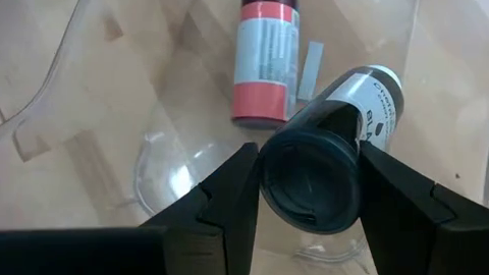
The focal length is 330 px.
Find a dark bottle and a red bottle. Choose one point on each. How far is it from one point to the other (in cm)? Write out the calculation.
Dark bottle: at (334, 163), depth ≈ 8.9 cm
Red bottle: at (265, 57), depth ≈ 17.6 cm
Offset across the image ≈ 4.7 cm
Depth offset = 17.6 − 8.9 = 8.7 cm
Distance = √(offset across the image² + depth offset²) = √(4.7² + 8.7²) = 9.9 cm
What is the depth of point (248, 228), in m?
0.08
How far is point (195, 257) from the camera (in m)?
0.05
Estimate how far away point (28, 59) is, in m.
0.21
